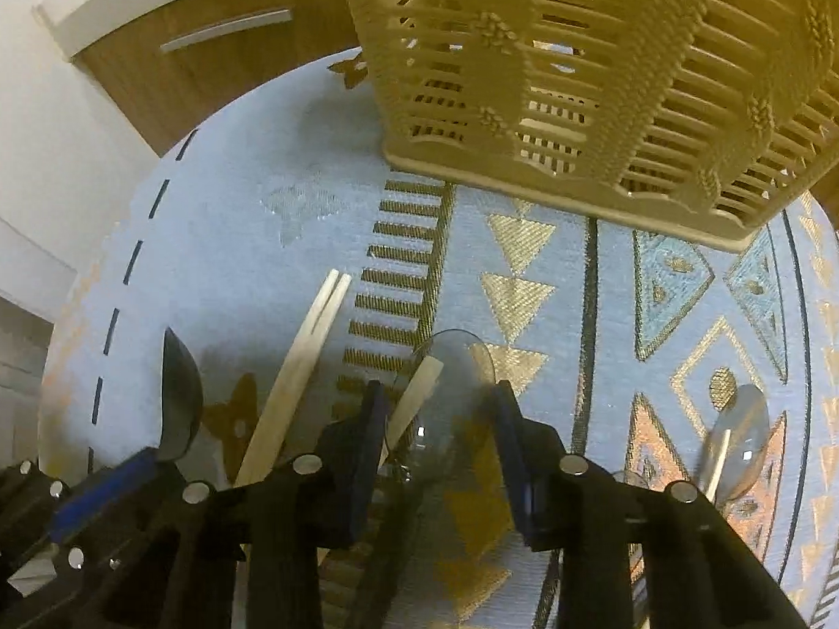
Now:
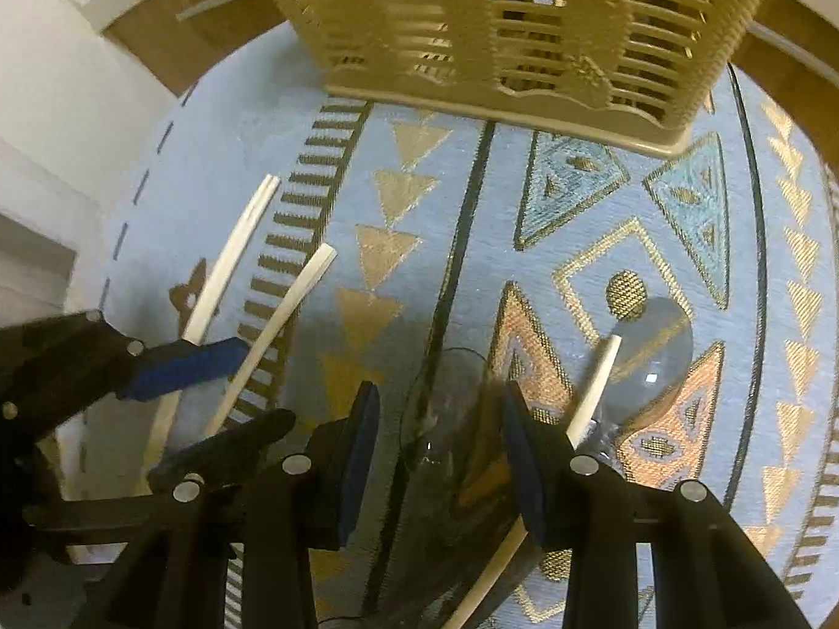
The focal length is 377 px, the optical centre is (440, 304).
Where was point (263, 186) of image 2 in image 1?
[330, 285]
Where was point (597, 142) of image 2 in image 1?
[685, 240]
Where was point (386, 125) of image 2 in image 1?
[478, 214]
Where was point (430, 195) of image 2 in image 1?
[549, 306]
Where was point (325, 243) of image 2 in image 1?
[432, 364]
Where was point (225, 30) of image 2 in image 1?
[214, 68]
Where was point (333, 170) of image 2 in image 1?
[424, 269]
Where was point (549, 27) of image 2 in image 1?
[693, 141]
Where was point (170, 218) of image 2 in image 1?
[184, 312]
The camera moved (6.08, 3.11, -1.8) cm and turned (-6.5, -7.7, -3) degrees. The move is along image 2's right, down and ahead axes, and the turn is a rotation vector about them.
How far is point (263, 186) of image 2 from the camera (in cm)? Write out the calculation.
In image 1: (330, 285)
Lens distortion: too large to triangulate
Estimated depth ~ 16.0 cm
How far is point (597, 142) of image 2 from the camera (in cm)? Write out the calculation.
In image 1: (685, 240)
Lens distortion: too large to triangulate
Estimated depth ~ 13.6 cm
